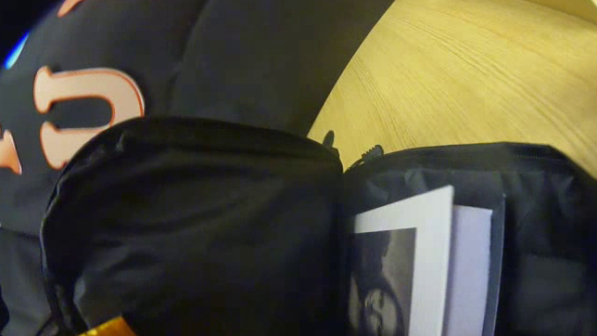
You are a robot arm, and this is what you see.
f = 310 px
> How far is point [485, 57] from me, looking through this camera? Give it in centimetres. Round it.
~22 cm
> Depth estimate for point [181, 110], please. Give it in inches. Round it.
~23 in
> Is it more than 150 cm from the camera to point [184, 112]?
no
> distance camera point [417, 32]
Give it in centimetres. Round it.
~34 cm
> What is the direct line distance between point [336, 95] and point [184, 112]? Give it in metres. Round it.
~0.31 m
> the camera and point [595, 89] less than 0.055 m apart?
no
